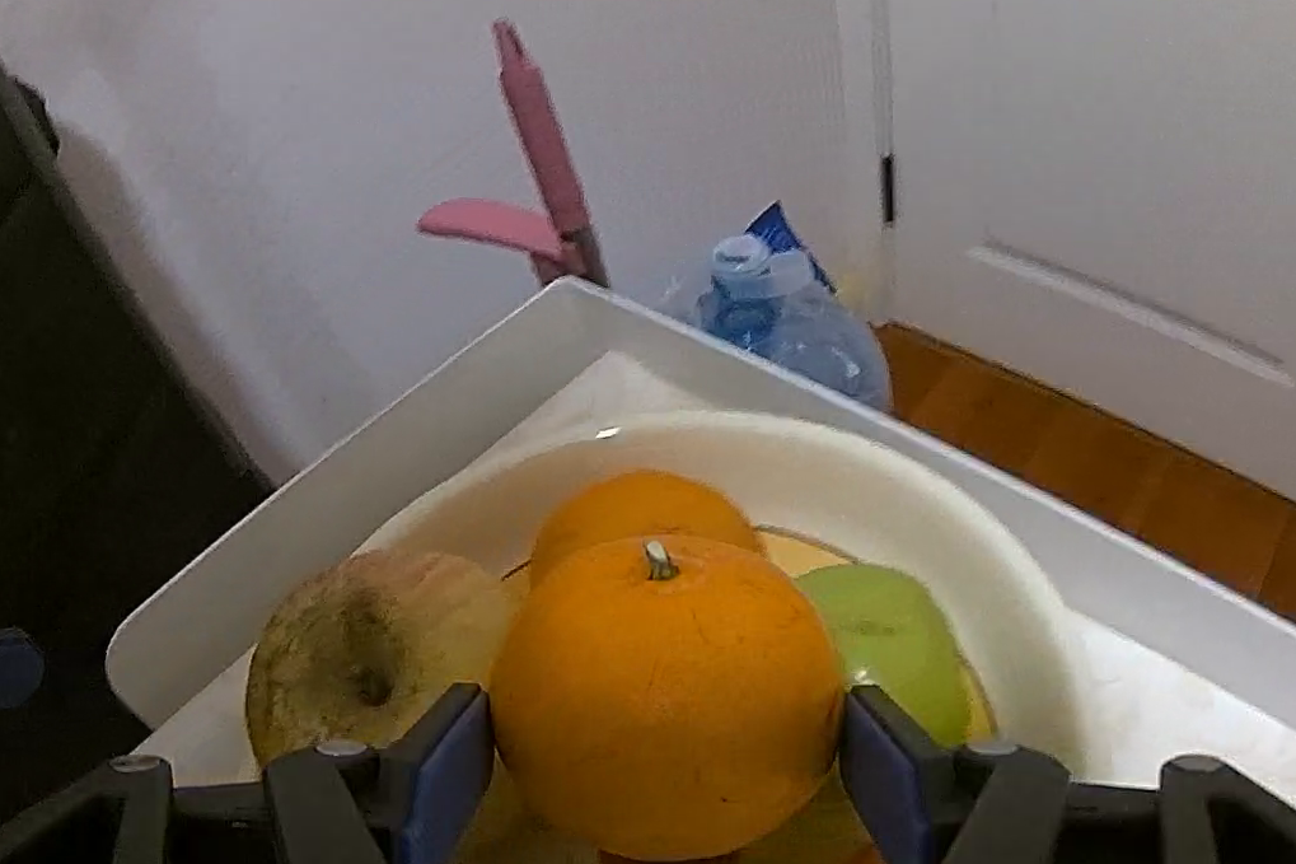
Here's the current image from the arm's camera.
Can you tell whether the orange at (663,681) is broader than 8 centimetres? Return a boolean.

false

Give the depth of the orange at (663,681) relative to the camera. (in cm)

12.1

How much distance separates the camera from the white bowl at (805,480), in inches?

10.1

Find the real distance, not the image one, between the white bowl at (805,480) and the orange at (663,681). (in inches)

5.6

